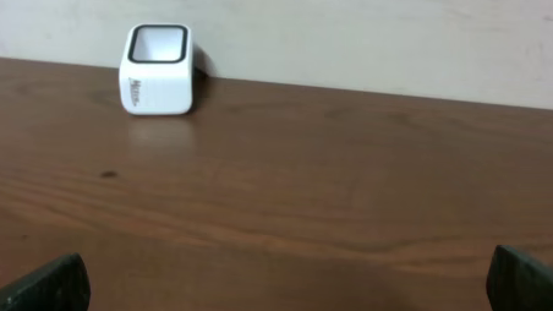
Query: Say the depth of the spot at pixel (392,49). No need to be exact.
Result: 55 centimetres.
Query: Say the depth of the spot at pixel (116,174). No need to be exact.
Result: 40 centimetres.
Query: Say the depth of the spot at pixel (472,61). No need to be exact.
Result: 54 centimetres.
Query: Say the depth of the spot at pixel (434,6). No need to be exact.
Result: 51 centimetres.
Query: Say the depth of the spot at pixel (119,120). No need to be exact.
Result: 49 centimetres.
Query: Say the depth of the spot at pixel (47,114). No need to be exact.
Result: 50 centimetres.
